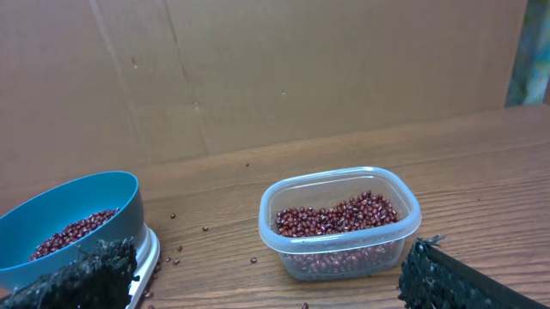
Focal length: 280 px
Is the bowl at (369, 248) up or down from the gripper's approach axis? down
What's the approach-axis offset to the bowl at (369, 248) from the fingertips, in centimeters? 12.8 cm
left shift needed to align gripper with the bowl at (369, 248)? no
